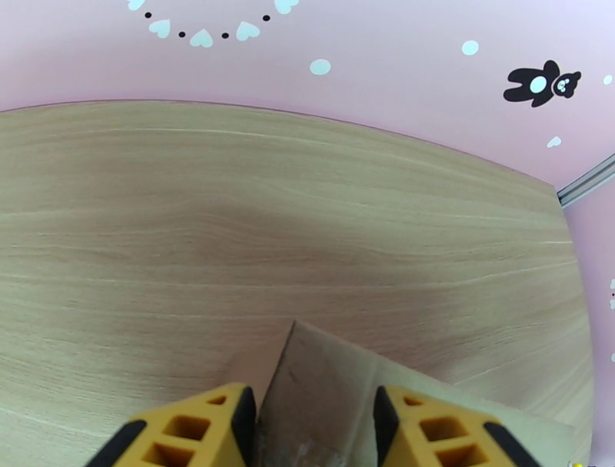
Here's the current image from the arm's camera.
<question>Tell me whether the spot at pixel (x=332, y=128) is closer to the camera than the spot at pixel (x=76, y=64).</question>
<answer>No</answer>
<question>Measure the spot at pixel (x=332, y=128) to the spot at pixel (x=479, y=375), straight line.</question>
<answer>34.6 cm</answer>
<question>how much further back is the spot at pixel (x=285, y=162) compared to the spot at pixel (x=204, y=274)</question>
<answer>7.1 cm</answer>
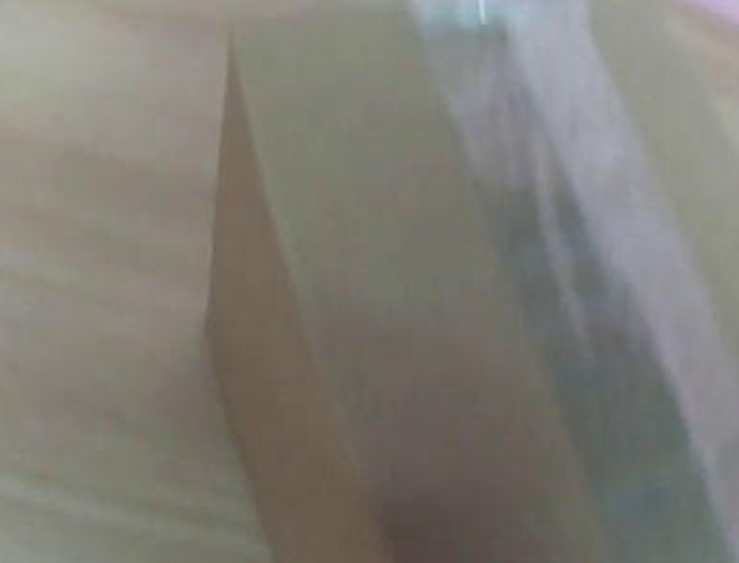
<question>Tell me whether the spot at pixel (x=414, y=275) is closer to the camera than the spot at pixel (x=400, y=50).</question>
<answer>Yes</answer>
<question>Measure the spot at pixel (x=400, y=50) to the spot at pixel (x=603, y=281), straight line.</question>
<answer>7.4 cm</answer>
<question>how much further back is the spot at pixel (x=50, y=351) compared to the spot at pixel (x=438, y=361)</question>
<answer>14.6 cm</answer>
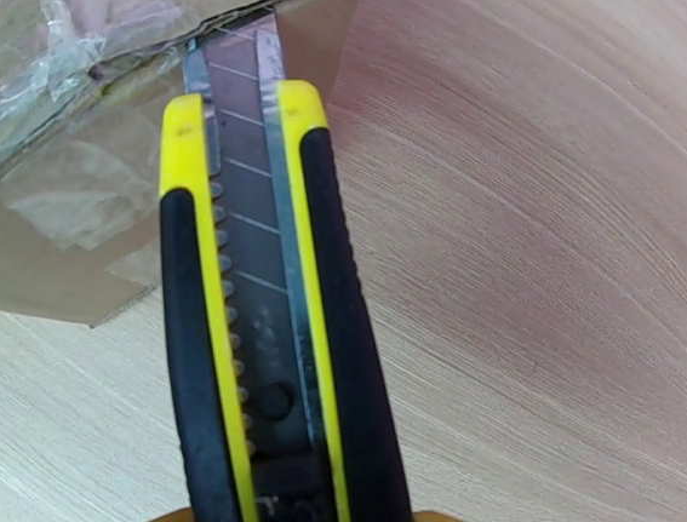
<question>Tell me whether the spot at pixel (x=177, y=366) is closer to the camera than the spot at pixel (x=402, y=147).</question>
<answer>Yes</answer>
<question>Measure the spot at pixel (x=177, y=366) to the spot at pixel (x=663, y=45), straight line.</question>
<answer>42.4 cm</answer>
